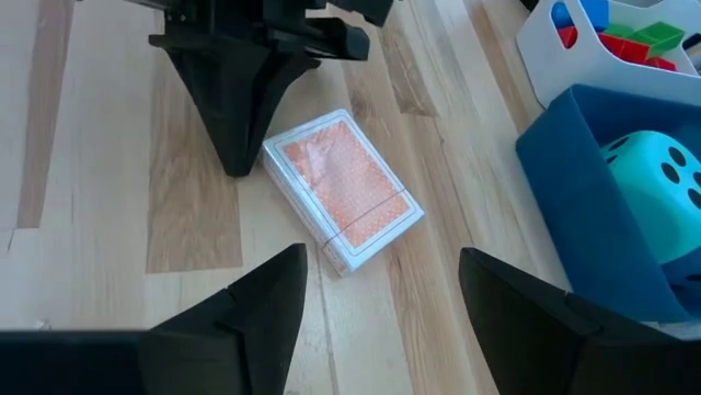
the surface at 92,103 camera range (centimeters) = 20
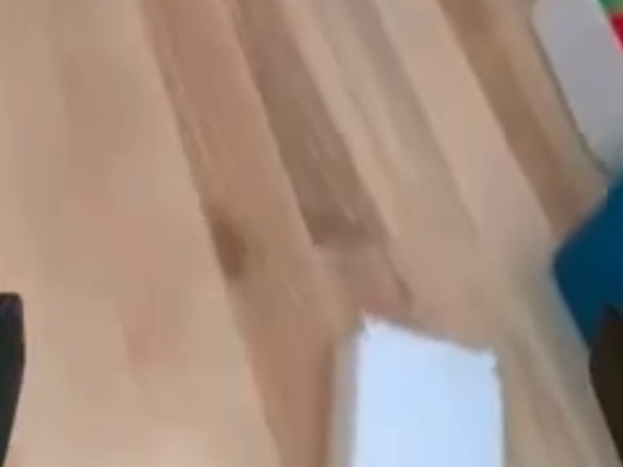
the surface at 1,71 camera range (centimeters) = 32
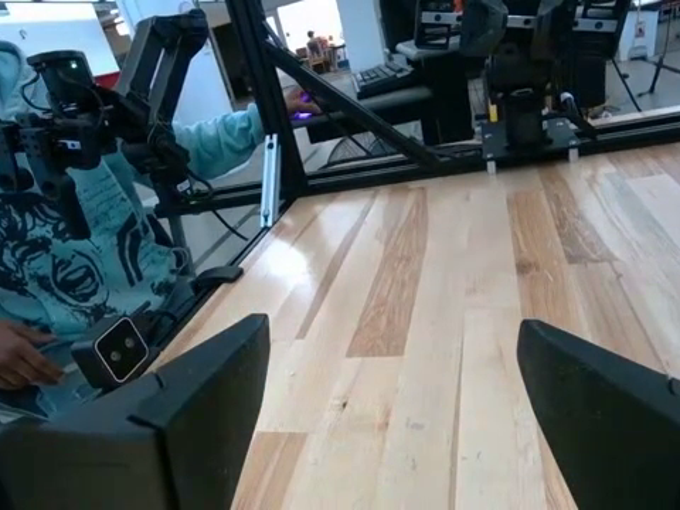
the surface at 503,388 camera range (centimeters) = 29
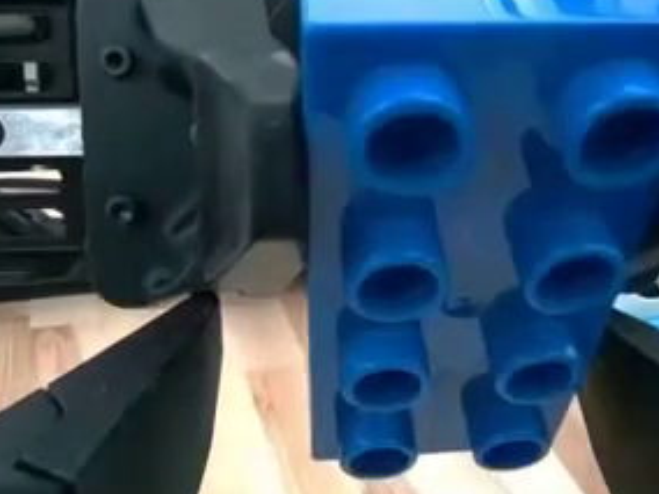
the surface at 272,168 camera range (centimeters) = 6
